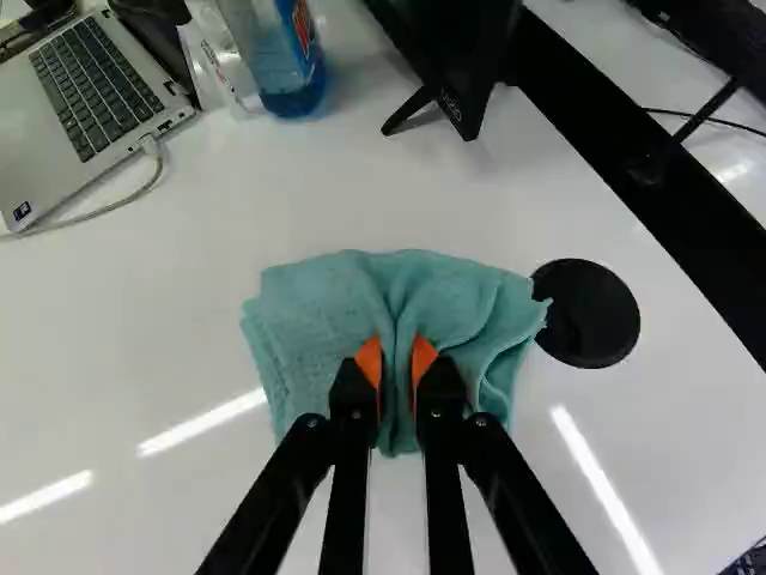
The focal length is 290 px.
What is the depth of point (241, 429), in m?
0.20
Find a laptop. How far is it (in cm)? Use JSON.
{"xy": [102, 90], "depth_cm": 31.2}
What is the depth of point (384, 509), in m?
0.18
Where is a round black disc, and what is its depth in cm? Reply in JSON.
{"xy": [587, 314], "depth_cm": 22.1}
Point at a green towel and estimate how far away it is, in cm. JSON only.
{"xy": [317, 314], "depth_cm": 20.4}
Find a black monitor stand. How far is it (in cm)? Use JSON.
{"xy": [462, 73], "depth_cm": 19.9}
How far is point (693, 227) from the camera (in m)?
0.25
